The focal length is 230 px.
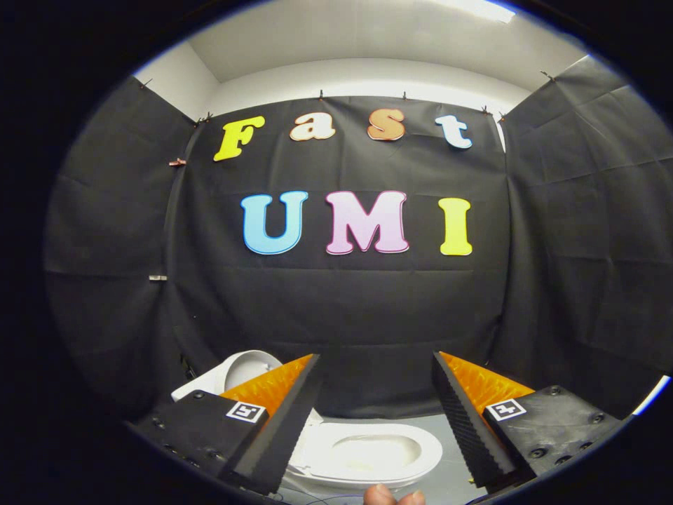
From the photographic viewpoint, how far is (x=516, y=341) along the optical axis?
2.601 feet

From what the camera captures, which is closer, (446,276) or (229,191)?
(446,276)

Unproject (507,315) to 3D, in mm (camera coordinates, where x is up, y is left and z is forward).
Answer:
(-369, -860, 891)

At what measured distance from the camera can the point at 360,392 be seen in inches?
37.63

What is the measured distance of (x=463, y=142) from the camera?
0.99 meters

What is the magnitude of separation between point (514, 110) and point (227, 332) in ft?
7.03

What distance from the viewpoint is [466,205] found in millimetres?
967

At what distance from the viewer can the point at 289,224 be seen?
1.03 meters

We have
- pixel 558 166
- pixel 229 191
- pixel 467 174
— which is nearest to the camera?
pixel 558 166

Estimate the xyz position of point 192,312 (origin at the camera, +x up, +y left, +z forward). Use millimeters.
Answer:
(-351, 809, 1037)

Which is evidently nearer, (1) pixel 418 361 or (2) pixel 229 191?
(1) pixel 418 361

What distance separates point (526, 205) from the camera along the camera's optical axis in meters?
0.82

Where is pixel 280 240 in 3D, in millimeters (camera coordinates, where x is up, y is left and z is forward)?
(65, 259, 1024)

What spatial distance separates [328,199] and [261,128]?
708 mm

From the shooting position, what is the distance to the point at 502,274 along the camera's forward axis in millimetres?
930

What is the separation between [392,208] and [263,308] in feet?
2.58

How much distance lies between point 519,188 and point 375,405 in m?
1.53

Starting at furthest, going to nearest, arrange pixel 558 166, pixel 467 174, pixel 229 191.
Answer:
pixel 229 191 > pixel 467 174 > pixel 558 166

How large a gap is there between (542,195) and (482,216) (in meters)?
0.34

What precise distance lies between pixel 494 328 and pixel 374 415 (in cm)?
86.8

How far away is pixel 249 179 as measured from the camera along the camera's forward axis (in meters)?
1.08

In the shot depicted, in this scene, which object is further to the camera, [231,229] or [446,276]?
[231,229]

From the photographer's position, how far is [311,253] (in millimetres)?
1004
